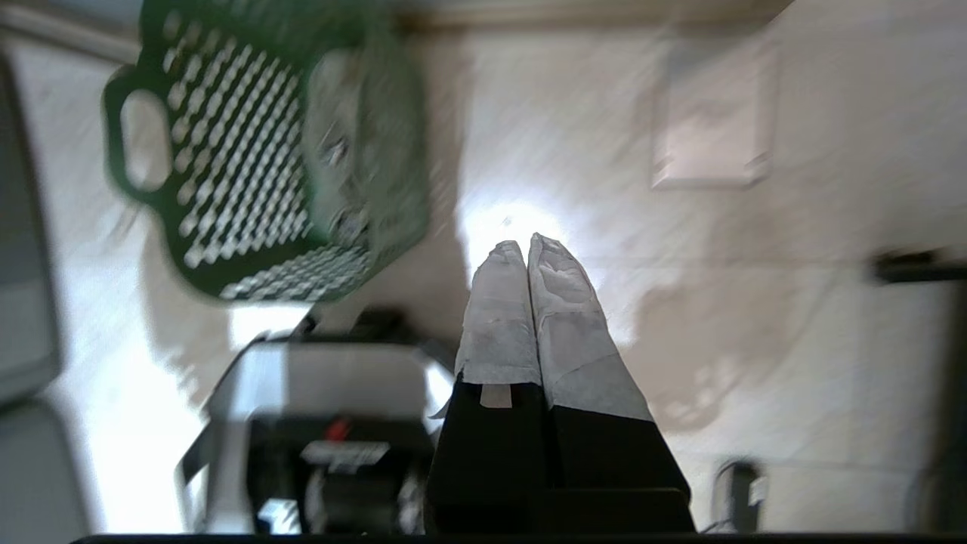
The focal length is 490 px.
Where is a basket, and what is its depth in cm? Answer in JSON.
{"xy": [226, 190], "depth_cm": 66.3}
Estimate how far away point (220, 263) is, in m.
0.65
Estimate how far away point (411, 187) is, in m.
0.79
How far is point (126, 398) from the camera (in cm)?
106.3
